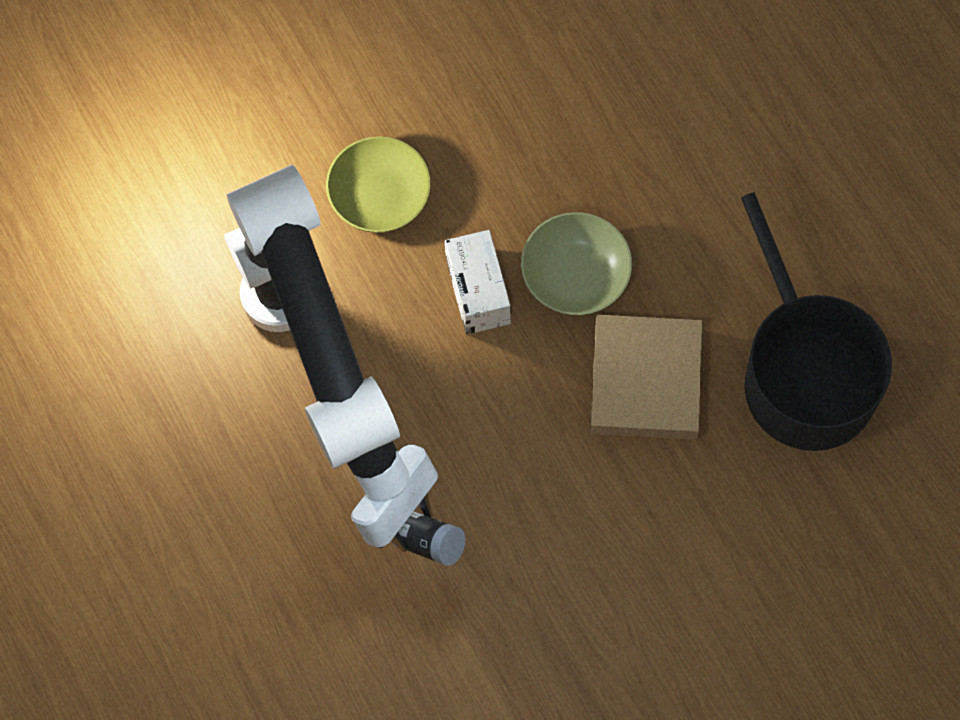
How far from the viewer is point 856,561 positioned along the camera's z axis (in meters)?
3.205

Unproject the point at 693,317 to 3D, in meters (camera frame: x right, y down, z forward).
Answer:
(0.316, -0.063, 3.334)

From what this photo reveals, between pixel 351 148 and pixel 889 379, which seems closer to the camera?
pixel 889 379

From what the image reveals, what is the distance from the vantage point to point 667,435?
325.9 cm

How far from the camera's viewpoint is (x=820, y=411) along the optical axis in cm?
327.8

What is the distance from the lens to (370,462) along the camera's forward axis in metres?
2.802

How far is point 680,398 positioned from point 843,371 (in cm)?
25.1

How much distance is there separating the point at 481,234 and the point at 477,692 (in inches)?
26.21

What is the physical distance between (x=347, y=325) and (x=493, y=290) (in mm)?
231

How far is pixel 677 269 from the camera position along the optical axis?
3.361m

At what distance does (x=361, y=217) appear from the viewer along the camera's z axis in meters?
3.387

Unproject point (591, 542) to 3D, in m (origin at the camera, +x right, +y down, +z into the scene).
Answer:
(0.159, 0.260, 3.219)

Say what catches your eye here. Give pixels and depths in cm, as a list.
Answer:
- box (477, 282): 327.6 cm
- pot (812, 361): 330.5 cm

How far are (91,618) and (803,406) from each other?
106.7 cm

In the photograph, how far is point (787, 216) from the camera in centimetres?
338.8

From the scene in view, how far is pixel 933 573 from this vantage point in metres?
3.198
